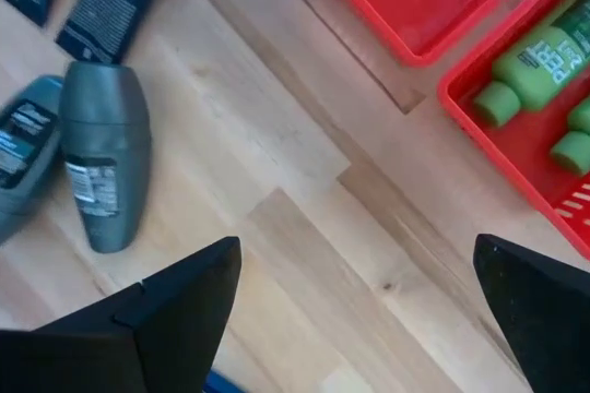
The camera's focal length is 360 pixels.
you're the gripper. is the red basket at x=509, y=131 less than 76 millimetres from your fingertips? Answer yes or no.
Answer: No
